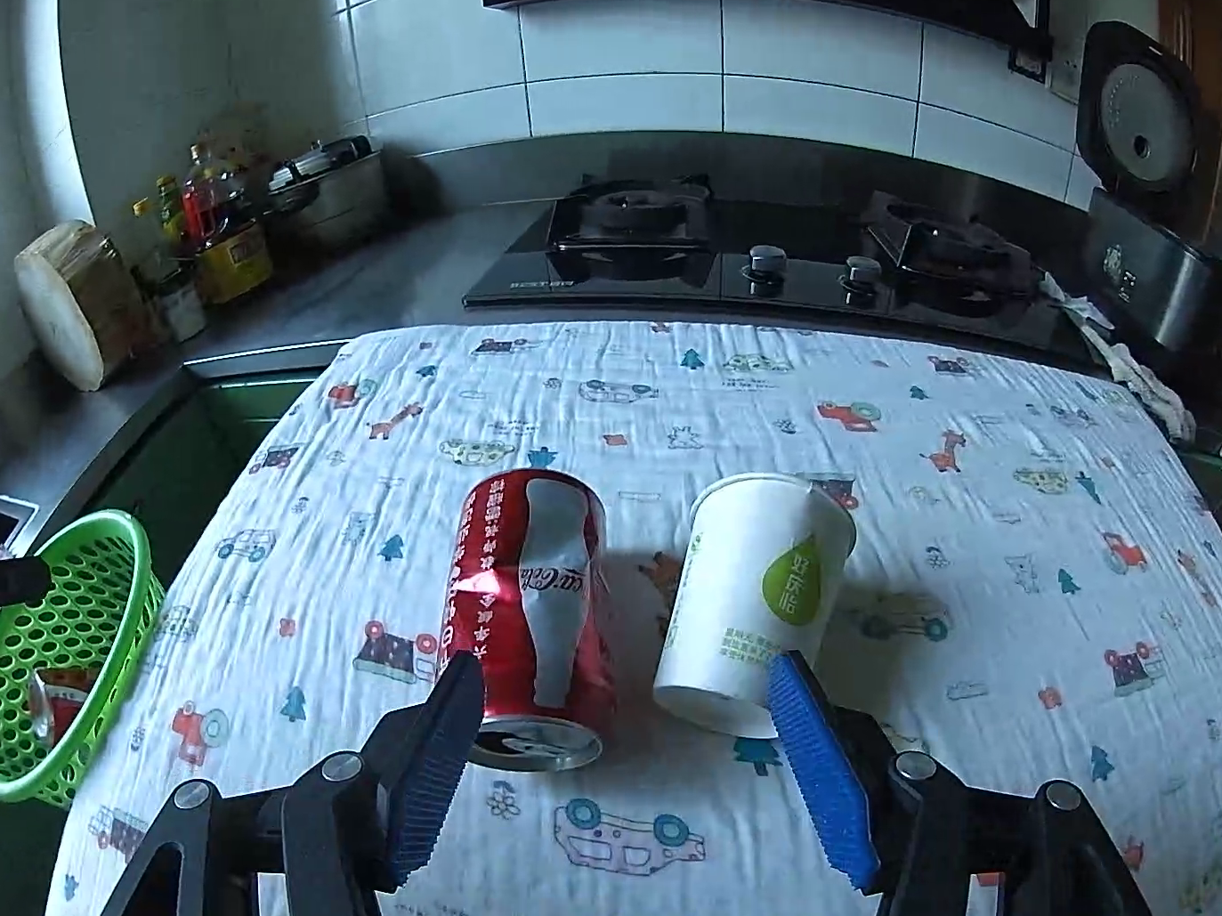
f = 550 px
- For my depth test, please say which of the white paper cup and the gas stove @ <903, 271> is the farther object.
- The gas stove, I'd say.
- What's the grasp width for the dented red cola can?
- Around 2.2 in across.
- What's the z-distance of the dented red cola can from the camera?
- It's roughly 7.0 in from the lens.
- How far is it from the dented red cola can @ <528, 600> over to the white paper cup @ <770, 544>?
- Approximately 3.3 in.
